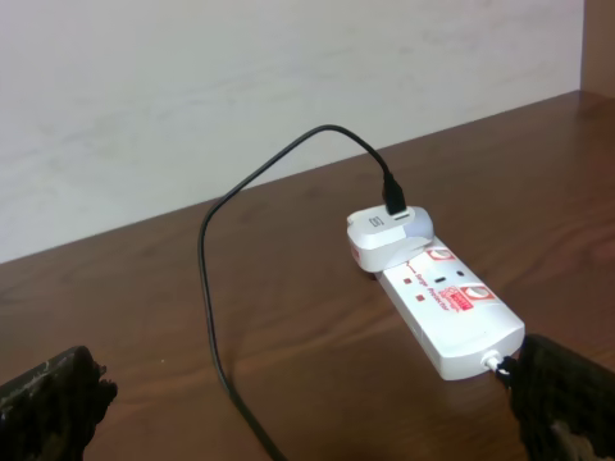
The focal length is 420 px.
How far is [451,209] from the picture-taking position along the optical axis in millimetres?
450

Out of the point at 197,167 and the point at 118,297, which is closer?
the point at 118,297

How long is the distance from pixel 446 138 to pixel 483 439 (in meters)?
0.459

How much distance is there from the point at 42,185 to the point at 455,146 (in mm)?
565

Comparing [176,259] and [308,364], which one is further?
[176,259]

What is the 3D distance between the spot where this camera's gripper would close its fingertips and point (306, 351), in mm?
237

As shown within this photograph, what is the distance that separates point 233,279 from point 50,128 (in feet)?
1.057

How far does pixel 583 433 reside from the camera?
0.068 metres

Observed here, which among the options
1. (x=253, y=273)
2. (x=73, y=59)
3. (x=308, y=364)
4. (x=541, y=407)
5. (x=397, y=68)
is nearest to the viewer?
(x=541, y=407)

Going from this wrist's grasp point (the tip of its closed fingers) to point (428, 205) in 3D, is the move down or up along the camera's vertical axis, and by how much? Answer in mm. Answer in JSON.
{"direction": "up", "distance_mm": 62}

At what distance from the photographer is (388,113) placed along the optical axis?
604 millimetres

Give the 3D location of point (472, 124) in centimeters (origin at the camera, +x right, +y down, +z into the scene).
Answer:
(24.8, -15.9, 63.0)

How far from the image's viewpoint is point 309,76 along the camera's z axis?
556mm

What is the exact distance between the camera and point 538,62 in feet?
2.021

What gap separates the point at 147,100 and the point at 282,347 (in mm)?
374

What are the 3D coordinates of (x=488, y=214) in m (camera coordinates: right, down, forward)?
(0.185, -0.016, 0.428)

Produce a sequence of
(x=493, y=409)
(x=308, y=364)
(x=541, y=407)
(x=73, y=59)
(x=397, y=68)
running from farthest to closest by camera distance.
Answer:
(x=397, y=68)
(x=73, y=59)
(x=308, y=364)
(x=493, y=409)
(x=541, y=407)

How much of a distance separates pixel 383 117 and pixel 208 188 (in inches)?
10.83

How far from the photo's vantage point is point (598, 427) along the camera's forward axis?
6.6 cm

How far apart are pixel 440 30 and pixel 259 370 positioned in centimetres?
50.1

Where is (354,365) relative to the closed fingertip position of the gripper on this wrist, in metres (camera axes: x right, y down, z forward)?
(0.037, 0.064, 0.207)

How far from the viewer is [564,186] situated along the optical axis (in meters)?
0.441

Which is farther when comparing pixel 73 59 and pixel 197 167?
pixel 197 167

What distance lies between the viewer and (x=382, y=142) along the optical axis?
0.624 metres

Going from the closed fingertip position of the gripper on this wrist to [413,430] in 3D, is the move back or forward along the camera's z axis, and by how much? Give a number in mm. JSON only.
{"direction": "forward", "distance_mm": 157}

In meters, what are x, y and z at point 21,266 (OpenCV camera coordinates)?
(-0.400, 0.051, 0.566)

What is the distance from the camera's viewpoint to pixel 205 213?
22.85 inches
